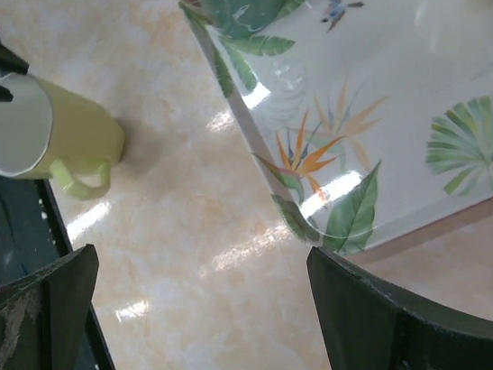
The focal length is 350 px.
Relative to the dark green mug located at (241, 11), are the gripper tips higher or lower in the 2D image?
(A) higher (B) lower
(B)
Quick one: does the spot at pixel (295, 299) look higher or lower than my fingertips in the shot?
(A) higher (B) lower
(B)
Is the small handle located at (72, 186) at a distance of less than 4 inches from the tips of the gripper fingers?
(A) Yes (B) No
(B)
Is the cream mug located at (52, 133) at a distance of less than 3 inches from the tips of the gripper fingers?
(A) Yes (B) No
(B)
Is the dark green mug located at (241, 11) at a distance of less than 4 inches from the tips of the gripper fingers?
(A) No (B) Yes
(A)
